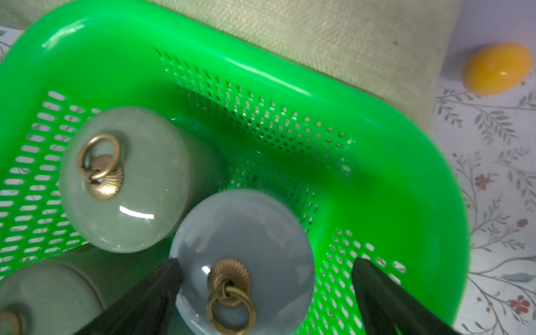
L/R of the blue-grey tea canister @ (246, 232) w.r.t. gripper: left
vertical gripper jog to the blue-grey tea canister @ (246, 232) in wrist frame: up: 0.017 metres
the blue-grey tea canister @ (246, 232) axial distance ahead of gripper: 0.008 metres
